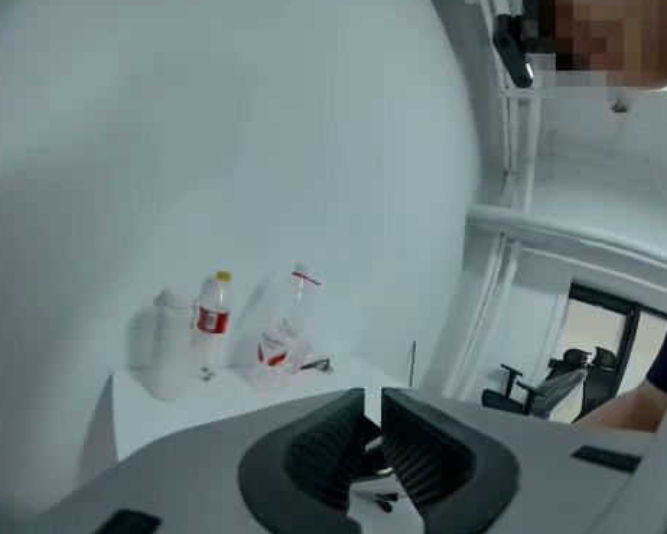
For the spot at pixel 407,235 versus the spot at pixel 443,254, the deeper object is the spot at pixel 443,254.
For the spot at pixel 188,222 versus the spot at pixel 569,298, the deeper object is the spot at pixel 569,298.
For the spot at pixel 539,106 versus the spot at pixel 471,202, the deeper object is the spot at pixel 471,202.
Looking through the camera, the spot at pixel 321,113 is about 543 mm away.
